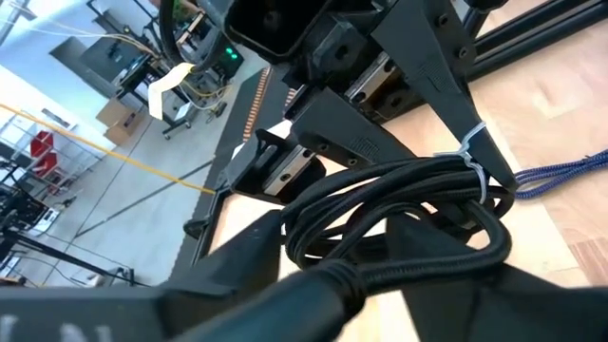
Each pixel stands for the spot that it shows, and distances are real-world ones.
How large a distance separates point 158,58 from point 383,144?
4.78 meters

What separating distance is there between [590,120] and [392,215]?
360mm

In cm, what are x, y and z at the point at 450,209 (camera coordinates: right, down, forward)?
(4.8, 1.2, 10.3)

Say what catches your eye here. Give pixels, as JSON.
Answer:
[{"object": "white tie", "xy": [472, 164]}]

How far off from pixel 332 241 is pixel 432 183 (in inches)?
1.66

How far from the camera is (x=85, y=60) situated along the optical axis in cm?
371.1

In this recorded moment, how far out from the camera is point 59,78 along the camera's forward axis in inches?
190.58

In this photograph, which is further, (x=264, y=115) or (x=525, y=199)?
(x=264, y=115)

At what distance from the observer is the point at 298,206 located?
4.39 inches

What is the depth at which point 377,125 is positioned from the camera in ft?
0.44

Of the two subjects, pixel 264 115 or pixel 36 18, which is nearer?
pixel 264 115

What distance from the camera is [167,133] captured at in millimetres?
4735

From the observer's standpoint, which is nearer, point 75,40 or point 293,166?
point 293,166

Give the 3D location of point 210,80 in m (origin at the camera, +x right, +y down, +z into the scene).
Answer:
(-1.437, -1.408, 4.604)

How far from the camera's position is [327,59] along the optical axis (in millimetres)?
135

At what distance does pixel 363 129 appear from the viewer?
134 mm

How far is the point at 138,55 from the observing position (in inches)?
160.57

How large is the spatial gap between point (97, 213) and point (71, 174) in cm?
154.7
